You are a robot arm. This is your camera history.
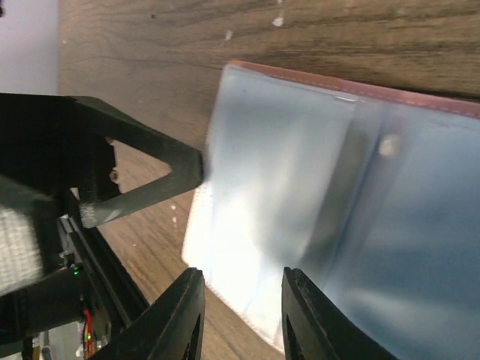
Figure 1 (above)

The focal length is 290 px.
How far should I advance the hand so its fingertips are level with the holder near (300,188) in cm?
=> 1.5 cm
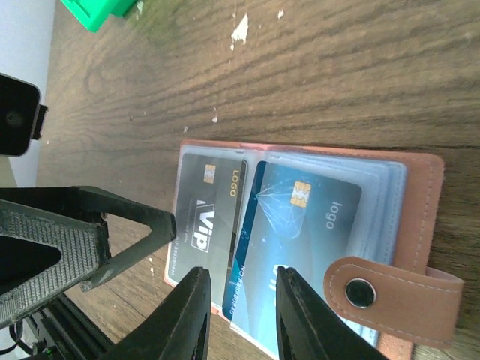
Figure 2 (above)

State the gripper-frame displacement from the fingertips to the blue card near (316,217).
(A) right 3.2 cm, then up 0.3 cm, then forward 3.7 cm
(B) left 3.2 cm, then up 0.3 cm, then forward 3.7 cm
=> (A) right 3.2 cm, then up 0.3 cm, then forward 3.7 cm
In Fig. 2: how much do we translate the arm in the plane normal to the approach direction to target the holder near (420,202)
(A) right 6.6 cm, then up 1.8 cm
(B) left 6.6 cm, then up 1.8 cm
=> (A) right 6.6 cm, then up 1.8 cm
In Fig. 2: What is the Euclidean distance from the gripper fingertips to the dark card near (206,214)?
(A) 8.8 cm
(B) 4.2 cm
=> (A) 8.8 cm
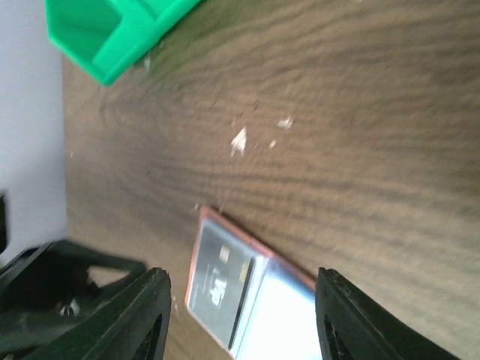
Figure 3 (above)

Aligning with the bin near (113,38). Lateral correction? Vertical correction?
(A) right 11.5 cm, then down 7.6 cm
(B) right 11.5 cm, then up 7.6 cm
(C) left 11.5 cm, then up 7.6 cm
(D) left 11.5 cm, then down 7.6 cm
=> (C) left 11.5 cm, then up 7.6 cm
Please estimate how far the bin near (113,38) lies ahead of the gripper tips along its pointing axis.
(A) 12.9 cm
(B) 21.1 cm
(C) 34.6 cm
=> (B) 21.1 cm
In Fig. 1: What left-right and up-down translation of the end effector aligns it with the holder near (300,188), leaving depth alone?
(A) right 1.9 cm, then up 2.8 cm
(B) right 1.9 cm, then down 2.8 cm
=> (A) right 1.9 cm, then up 2.8 cm
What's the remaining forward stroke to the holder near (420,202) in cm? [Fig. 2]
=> 2.4 cm
